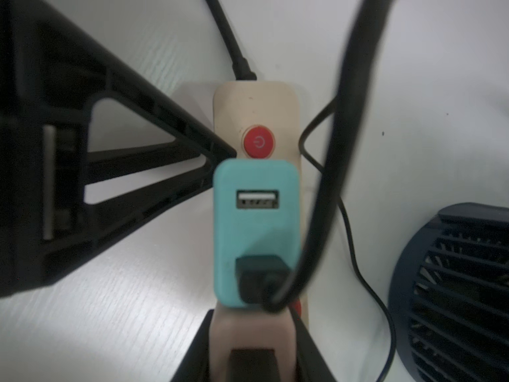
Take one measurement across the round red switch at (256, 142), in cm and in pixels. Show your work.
Real span ≈ 1.7 cm
Edge pixels: (242, 142), (275, 142)
Span in the image = 275 - 242 = 33 px
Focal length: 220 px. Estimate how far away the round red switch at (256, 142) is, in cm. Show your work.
Depth = focal length · real span / span in the image = 220 · 1.7 / 33 = 11.3 cm
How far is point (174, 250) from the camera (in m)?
0.125
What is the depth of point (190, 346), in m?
0.075
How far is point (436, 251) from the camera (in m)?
0.128
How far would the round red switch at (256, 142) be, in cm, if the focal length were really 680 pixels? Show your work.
Depth = focal length · real span / span in the image = 680 · 1.7 / 33 = 35.0 cm
